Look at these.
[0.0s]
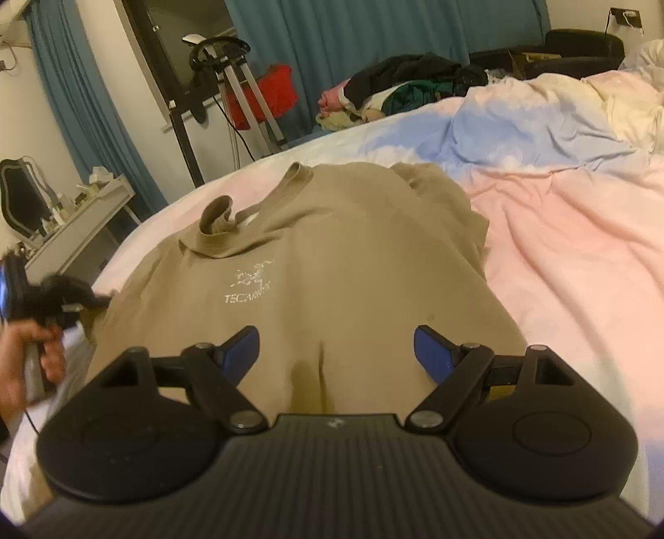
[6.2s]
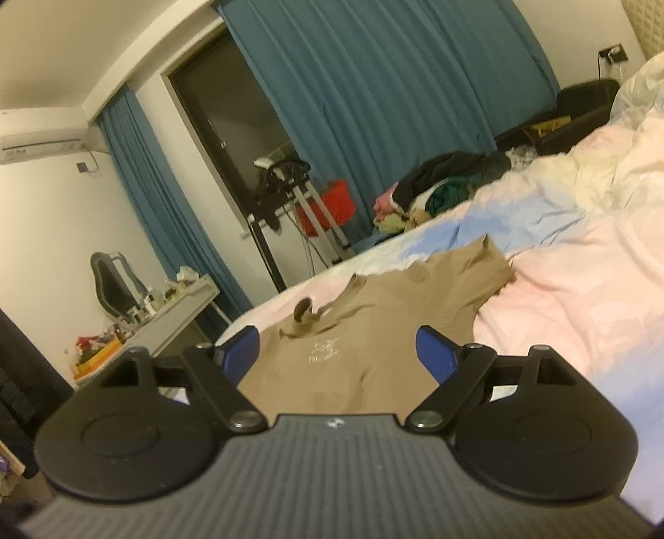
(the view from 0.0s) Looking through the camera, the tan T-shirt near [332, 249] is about 29.4 cm away.
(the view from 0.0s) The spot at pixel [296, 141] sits 134.9 cm from the camera.
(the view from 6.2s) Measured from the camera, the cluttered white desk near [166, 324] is 151.5 cm away.
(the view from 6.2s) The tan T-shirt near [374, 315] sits 53.3 cm from the camera.
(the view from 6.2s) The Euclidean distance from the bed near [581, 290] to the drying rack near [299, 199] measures 119.9 cm.
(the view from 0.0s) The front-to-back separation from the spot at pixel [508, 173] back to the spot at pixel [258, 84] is 78.2 cm.
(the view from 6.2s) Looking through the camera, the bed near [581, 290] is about 30.8 cm away.
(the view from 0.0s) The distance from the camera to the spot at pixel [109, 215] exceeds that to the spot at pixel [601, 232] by 112.5 cm.
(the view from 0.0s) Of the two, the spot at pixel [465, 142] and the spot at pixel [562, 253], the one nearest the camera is the spot at pixel [562, 253].
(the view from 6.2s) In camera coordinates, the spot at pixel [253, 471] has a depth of 4.4 cm.
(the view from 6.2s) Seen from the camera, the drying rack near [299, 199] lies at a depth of 135.9 cm.
